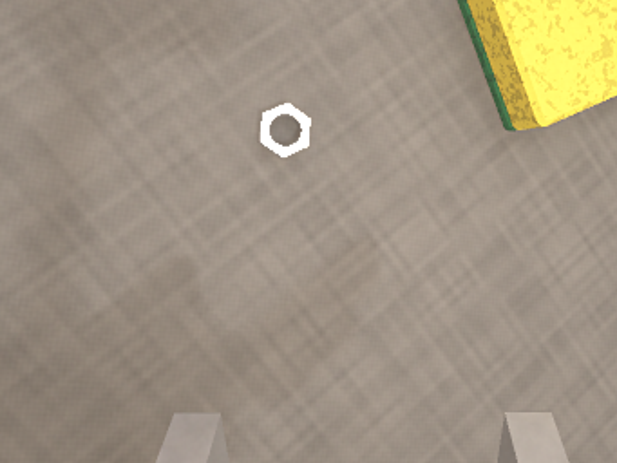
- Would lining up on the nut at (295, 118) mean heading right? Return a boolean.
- false
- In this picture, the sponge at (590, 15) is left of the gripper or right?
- Right, as far as I can tell.
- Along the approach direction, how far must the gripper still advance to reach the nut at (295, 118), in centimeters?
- Around 9.8 centimeters forward.
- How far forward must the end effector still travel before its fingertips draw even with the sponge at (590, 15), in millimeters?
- Something like 123 millimeters.
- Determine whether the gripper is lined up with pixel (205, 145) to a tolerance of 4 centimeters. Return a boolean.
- false
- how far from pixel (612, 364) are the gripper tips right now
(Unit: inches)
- Close to 6.2 inches.
